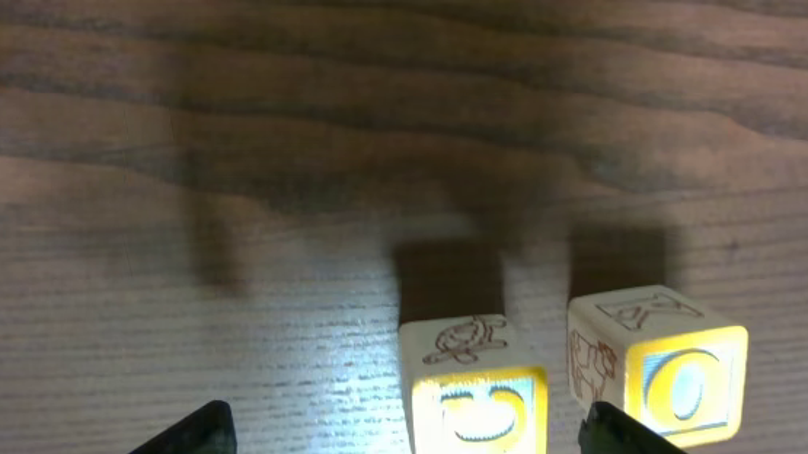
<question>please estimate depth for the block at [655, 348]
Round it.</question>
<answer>4 in.</answer>
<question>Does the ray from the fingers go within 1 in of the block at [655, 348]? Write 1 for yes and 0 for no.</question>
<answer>0</answer>
